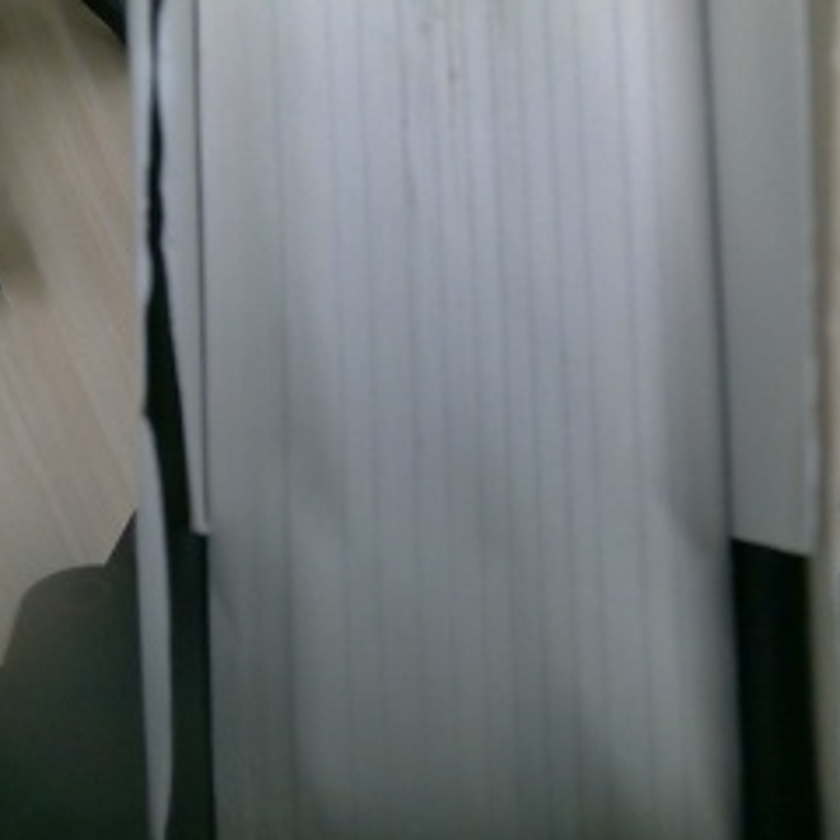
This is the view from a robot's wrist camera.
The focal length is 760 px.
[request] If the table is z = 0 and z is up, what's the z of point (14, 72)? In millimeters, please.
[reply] 0
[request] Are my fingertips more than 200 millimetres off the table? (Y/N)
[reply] N
